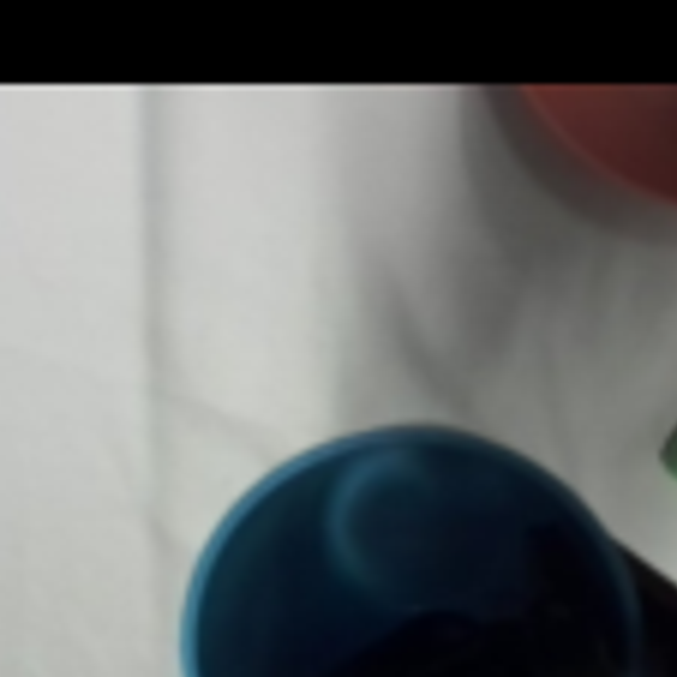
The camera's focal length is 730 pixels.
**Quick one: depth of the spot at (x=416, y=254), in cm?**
About 31.3 centimeters

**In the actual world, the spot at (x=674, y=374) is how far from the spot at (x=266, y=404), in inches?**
About 7.0 inches

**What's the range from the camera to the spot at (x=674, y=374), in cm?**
About 29.5 centimeters

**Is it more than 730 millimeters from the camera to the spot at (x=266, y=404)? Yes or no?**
No

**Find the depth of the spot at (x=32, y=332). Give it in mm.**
About 349 millimeters

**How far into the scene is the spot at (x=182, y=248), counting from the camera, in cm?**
About 33.2 centimeters

